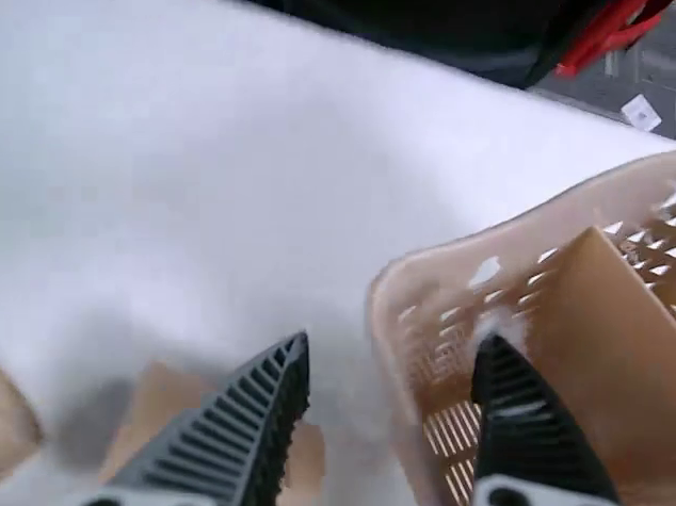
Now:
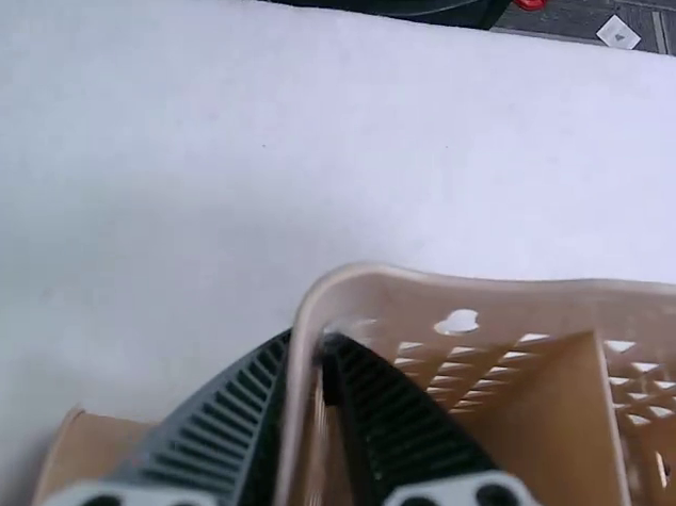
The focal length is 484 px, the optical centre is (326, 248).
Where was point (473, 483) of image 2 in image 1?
on the gripper
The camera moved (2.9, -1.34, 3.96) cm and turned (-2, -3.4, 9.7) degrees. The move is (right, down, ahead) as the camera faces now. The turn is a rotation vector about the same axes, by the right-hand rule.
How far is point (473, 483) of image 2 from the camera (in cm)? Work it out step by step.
Same point in image 1: it moves with the camera, so can't triangulate
Depth ≈ 7.7 cm
